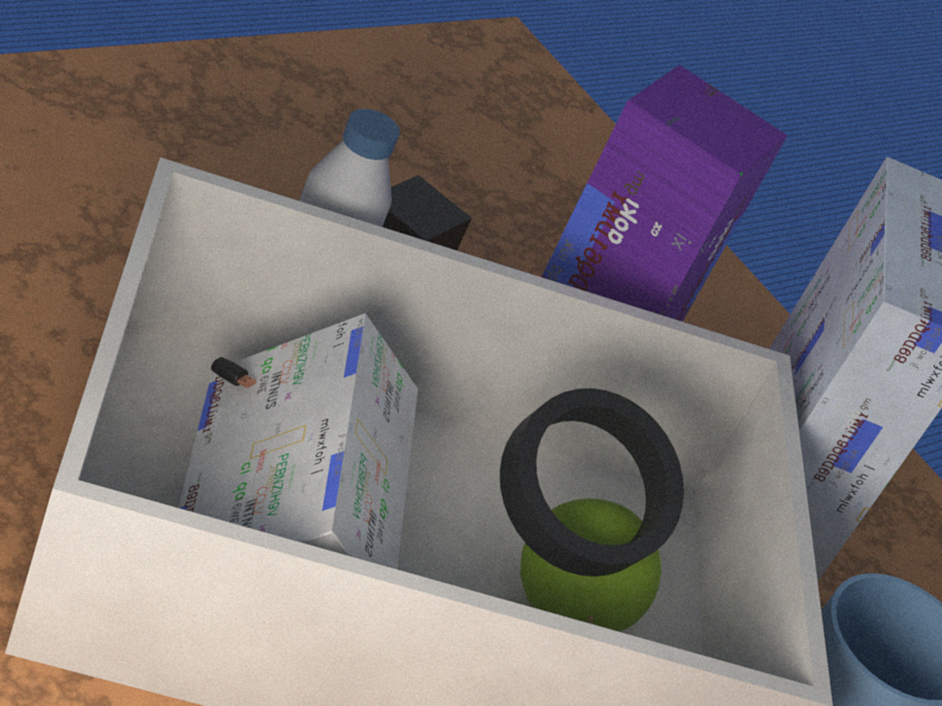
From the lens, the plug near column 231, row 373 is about 97.8 cm away.
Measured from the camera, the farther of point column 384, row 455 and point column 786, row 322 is point column 786, row 322.
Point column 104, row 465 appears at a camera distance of 99.1 cm.
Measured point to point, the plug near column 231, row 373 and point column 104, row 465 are 8.7 cm apart.
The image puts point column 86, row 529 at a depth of 82.6 cm.
